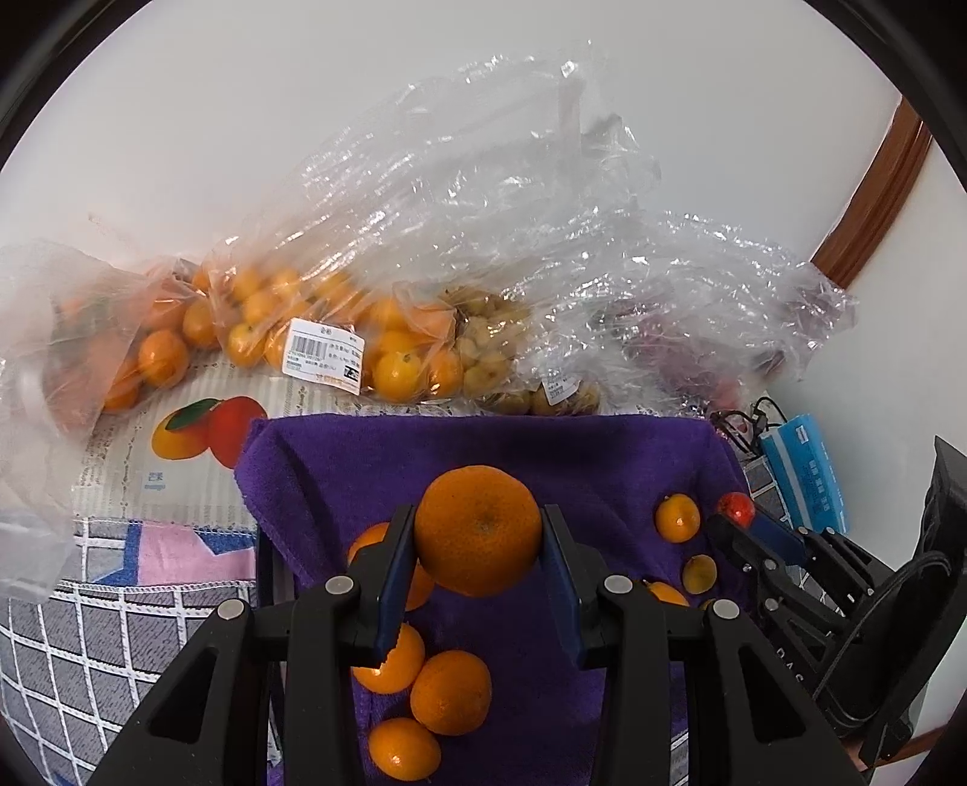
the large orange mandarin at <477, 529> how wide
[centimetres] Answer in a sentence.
In reality, the large orange mandarin at <477, 529> is 3.7 centimetres wide.
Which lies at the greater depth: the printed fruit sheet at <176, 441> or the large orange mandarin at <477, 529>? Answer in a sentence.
Between the printed fruit sheet at <176, 441> and the large orange mandarin at <477, 529>, the greater distance from the camera belongs to the printed fruit sheet.
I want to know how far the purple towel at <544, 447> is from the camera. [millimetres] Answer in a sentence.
The distance between the lens and the purple towel at <544, 447> is 225 millimetres.
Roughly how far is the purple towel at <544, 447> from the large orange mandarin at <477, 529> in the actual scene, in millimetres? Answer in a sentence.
The vector from the purple towel at <544, 447> to the large orange mandarin at <477, 529> has a length of 133 millimetres.
